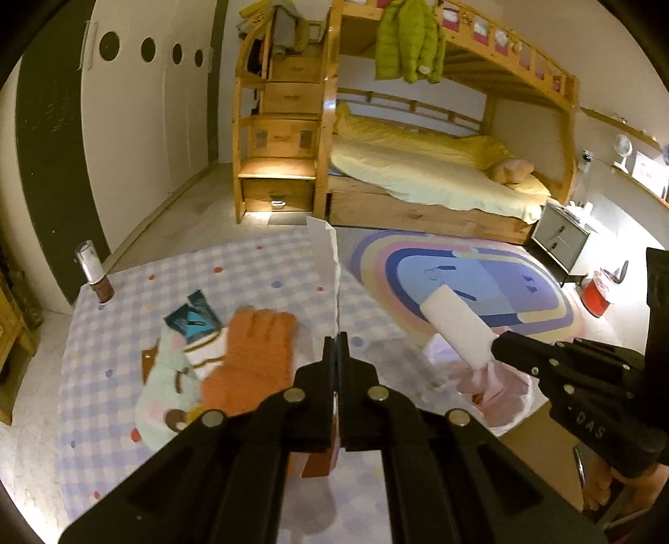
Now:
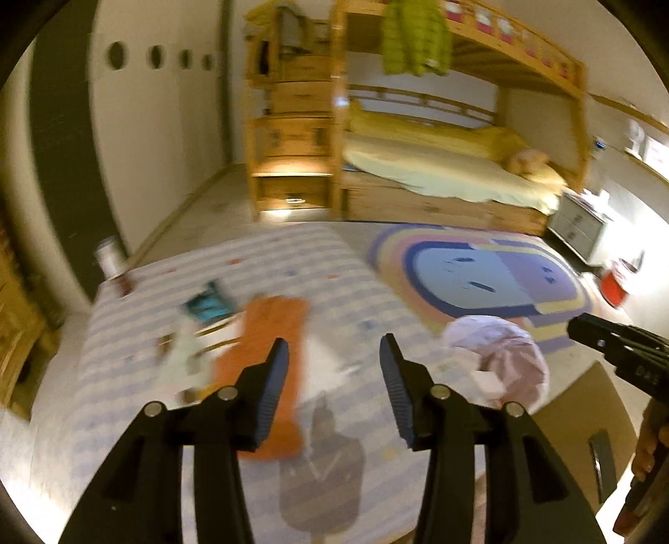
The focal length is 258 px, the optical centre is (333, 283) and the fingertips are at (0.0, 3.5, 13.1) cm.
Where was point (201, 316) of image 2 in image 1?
[185, 331]
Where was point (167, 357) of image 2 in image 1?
[150, 374]
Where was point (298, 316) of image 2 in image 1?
[285, 333]
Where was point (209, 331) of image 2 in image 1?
[194, 348]
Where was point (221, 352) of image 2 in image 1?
[208, 372]
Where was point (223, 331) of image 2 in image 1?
[208, 348]
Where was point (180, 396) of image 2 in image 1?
[164, 417]
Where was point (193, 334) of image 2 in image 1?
[178, 349]
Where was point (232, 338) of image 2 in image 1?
[219, 356]
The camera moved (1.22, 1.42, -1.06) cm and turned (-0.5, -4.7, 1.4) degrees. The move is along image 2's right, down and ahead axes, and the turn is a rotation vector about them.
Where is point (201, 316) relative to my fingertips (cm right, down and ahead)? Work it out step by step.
Match in image 1: (185, 331)
Lens distortion: too large to triangulate
Depth ≈ 25.0 cm
Right of the camera ≈ -14.2 cm
Down from the camera ≈ 3.6 cm
From the fingertips = (right, down, depth) − fingertips = (-14.2, 3.6, 25.0) − (0.0, 3.5, 13.1) = (-14.2, 0.1, 11.9) cm
Is that point where the fingertips would close? no
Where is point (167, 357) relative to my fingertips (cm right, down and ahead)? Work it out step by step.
Match in image 1: (150, 374)
Lens distortion: too large to triangulate
Depth ≈ 21.1 cm
Right of the camera ≈ -16.7 cm
Down from the camera ≈ 7.5 cm
From the fingertips = (right, down, depth) − fingertips = (-16.7, 7.5, 21.1) − (0.0, 3.5, 13.1) = (-16.7, 4.0, 8.0) cm
Is that point where the fingertips would close? no
